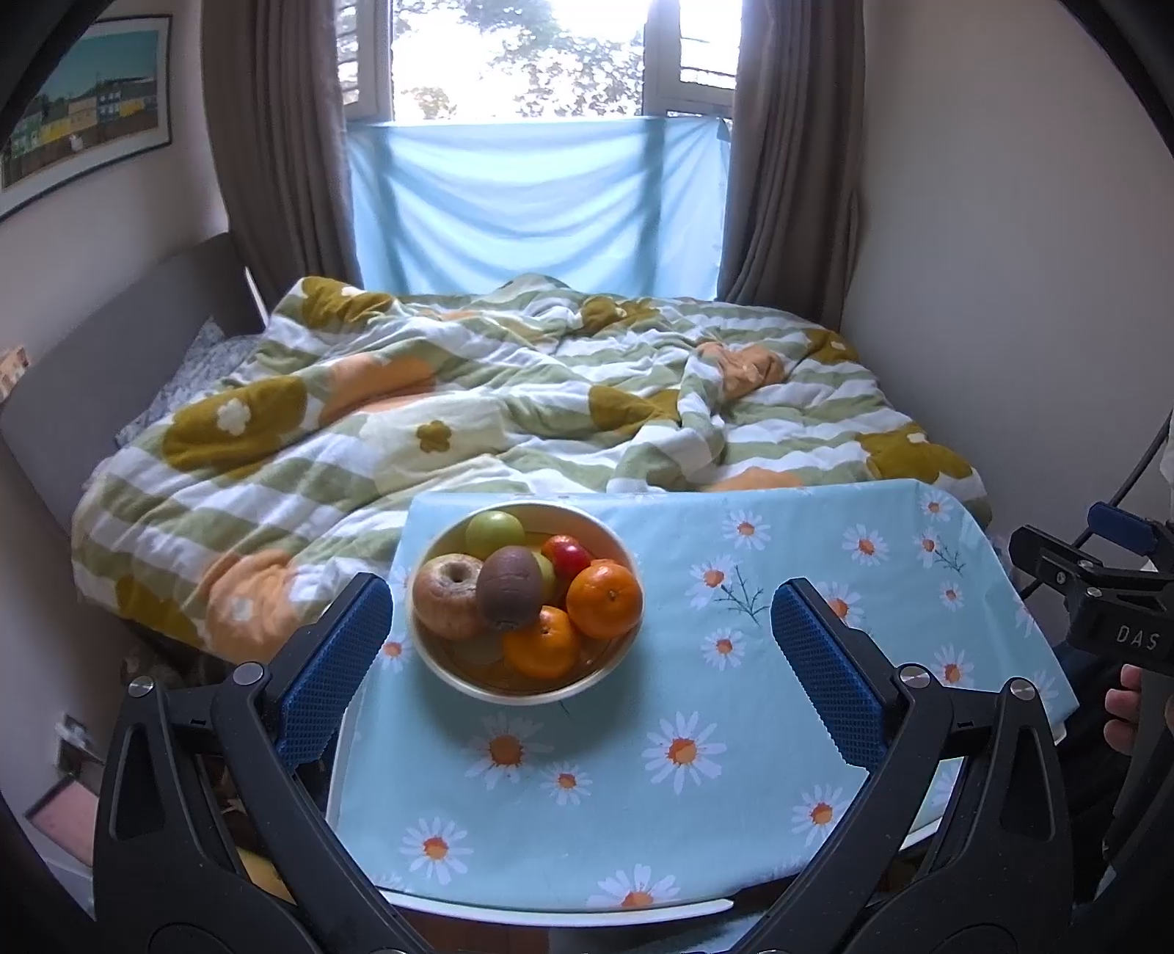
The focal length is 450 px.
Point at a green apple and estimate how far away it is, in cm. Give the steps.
Location: (491, 531)
Endpoints: (465, 542), (520, 521)
Apparent span = sqrt((520 - 465)^2 + (542 - 521)^2) = 59 px
Actual span: about 5.3 cm
Distance = focal length * actual span / apparent span = 450 * 5.3 / 59 = 40.4 cm
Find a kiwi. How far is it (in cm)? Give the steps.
Location: (511, 577)
Endpoints: (476, 588), (543, 588)
Apparent span = 543 - 476 = 67 px
Actual span: about 4.8 cm
Distance = focal length * actual span / apparent span = 450 * 4.8 / 67 = 32.2 cm
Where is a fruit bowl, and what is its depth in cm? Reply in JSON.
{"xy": [475, 667], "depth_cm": 33.2}
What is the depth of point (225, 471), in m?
0.687
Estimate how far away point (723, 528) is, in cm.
45.9
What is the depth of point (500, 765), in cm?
27.4
